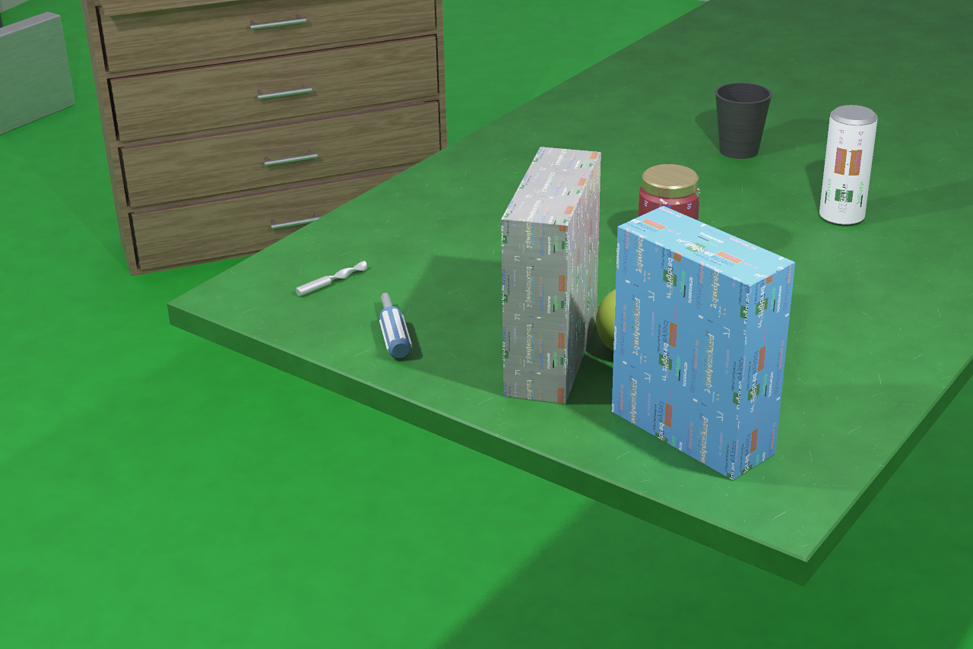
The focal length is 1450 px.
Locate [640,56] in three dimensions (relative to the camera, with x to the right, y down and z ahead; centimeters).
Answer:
(23.4, -40.7, 220.9)

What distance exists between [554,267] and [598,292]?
10.50 inches

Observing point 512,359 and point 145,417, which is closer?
point 512,359

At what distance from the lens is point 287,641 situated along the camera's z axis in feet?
7.089

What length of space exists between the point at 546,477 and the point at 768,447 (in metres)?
0.204

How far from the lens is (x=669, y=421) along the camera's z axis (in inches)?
52.34

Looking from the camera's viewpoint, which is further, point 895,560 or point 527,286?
point 895,560

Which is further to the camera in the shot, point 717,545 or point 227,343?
point 227,343

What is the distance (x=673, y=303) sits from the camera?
1.269m

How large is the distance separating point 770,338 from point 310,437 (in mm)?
1490

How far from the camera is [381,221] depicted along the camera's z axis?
1.745 metres

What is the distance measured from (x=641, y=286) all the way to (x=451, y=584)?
3.558 ft

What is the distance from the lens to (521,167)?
187.1 cm

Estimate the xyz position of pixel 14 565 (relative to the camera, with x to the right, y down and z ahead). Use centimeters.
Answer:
(-75.3, 38.4, 232.2)

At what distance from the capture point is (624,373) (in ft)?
4.441

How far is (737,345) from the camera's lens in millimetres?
1227

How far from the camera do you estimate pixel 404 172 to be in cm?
186.5
